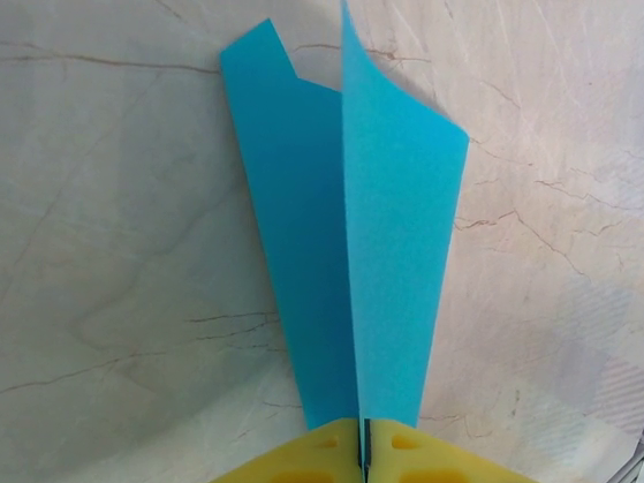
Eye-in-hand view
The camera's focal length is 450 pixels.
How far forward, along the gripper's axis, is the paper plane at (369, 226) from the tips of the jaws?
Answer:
Approx. 1.7 in.
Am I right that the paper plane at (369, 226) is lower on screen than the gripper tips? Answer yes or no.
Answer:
No.
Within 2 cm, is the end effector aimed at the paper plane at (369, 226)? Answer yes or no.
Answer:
No.
